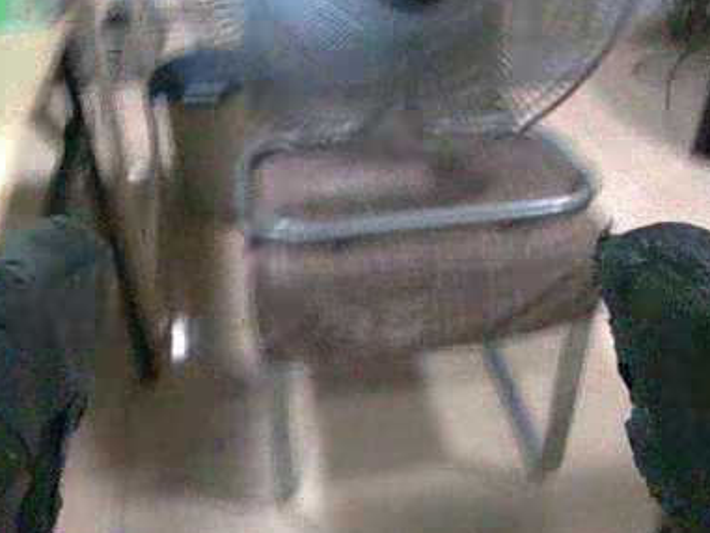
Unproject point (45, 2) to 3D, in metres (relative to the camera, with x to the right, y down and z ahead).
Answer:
(-0.234, -0.199, 0.541)

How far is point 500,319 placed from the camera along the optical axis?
0.756 meters

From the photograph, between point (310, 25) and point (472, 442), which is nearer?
point (310, 25)

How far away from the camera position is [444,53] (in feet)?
2.290

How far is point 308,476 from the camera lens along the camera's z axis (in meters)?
0.970

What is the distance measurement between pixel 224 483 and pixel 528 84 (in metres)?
0.605

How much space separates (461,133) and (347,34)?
0.728 ft

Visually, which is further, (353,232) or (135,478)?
(135,478)

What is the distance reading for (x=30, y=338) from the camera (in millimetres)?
76

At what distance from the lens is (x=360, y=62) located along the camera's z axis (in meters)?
0.723

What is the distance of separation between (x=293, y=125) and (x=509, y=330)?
0.338 m

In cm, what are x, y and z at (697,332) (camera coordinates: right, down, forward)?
(3.5, 0.7, 8.0)

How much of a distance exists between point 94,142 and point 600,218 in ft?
1.811

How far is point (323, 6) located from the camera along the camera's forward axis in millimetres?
669

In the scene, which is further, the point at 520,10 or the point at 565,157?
the point at 565,157

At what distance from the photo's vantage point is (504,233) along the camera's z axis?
733 millimetres

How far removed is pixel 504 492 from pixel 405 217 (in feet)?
1.309

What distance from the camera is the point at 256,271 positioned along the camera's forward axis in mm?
731

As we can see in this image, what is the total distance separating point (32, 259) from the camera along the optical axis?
82mm

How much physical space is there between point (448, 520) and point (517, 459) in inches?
4.86

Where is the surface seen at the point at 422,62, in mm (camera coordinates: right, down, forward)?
(64, -195, 712)

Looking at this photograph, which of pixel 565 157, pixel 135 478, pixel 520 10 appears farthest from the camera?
pixel 135 478

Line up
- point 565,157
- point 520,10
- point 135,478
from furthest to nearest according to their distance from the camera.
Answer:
point 135,478 → point 565,157 → point 520,10
